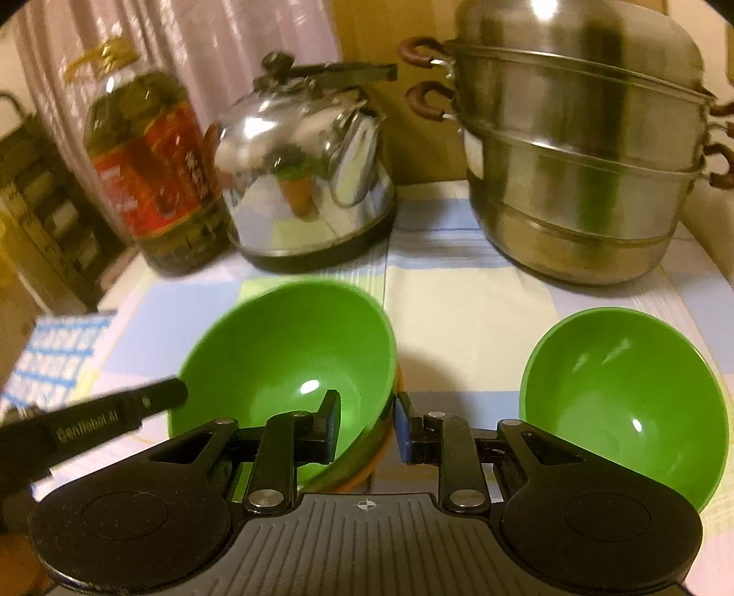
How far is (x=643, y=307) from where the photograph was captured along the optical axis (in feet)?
0.870

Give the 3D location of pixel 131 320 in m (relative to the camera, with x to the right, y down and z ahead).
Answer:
(-0.321, 0.005, 0.394)

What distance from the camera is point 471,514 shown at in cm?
5.4

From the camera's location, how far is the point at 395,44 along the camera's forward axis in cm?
33.9

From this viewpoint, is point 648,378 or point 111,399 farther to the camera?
point 648,378

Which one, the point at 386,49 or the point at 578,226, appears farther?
the point at 386,49

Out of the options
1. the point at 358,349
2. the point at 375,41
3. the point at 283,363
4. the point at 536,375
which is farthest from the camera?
the point at 375,41

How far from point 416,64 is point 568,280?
0.272 metres

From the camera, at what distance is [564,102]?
0.186 m

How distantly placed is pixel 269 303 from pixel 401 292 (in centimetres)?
16.0

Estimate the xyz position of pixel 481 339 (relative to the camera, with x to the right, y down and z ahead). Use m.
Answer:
(0.101, 0.020, 0.285)

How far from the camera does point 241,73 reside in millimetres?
1042

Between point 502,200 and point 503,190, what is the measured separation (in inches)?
0.45

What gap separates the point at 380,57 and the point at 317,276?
30.4 centimetres

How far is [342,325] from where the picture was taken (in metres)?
0.207

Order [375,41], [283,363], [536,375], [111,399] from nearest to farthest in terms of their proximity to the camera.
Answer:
[111,399] → [536,375] → [283,363] → [375,41]

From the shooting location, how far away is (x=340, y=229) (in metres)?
0.361

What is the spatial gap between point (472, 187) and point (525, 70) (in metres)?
0.159

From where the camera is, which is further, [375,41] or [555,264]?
[375,41]

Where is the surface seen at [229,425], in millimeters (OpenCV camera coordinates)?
(-38, 31, 88)

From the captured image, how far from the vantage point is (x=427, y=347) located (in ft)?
0.954

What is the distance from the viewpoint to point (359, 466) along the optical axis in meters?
0.143

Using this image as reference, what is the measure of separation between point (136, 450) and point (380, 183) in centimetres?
38.3
